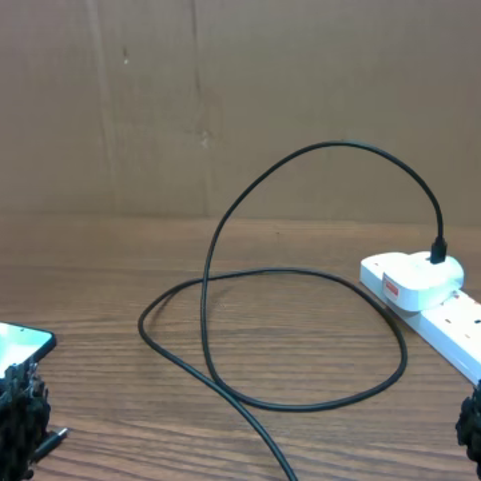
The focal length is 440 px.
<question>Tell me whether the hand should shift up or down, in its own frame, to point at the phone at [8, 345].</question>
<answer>down</answer>
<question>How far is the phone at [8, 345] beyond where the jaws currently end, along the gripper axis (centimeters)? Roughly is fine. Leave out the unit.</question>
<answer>24</answer>
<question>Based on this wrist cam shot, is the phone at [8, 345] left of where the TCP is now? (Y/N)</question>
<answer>Y</answer>
